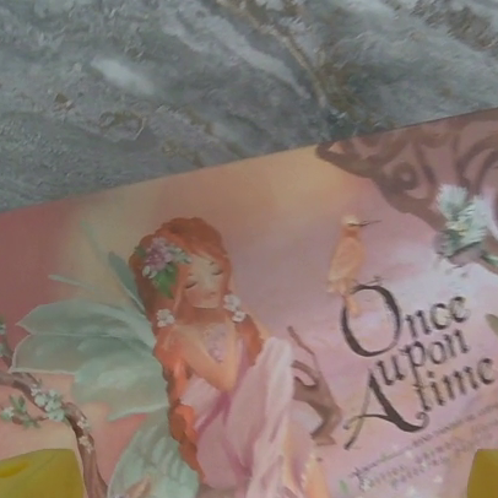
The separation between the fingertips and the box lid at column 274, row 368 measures 7.5 centimeters.
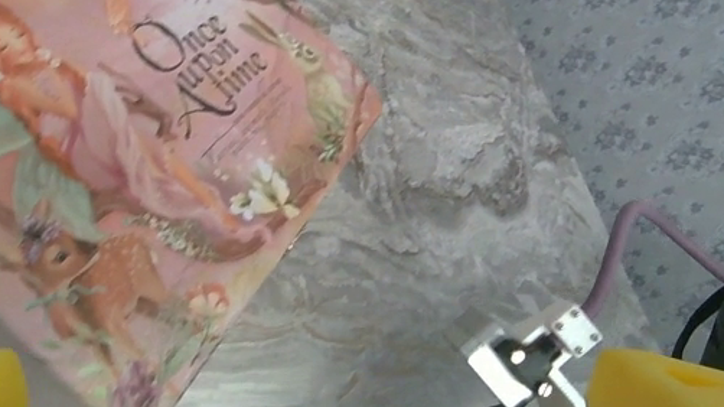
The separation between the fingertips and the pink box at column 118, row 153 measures 15.8 centimeters.
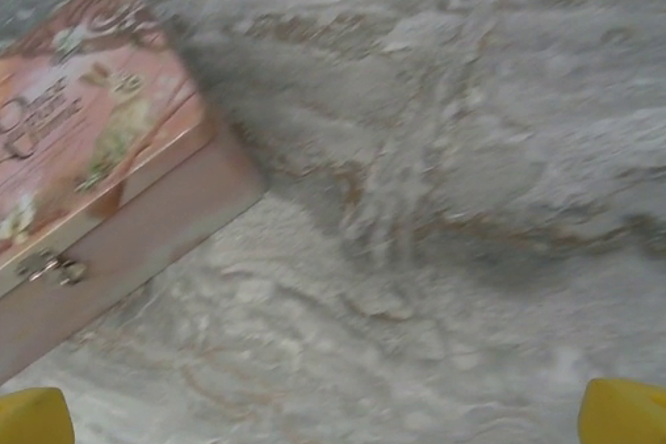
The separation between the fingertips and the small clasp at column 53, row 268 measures 23.8 centimeters.
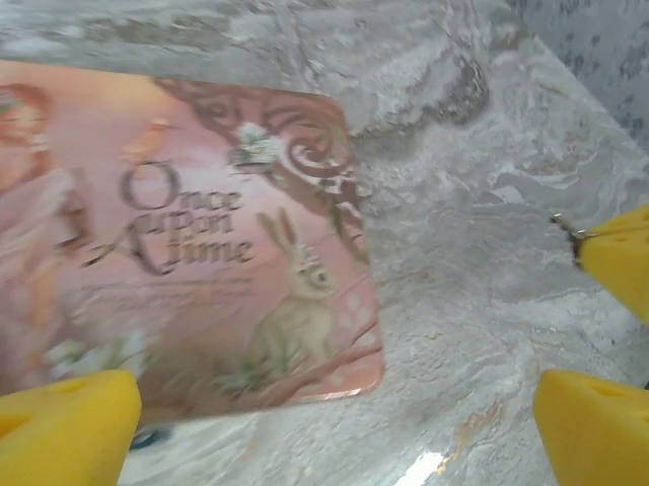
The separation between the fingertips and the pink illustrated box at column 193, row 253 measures 11.7 centimeters.
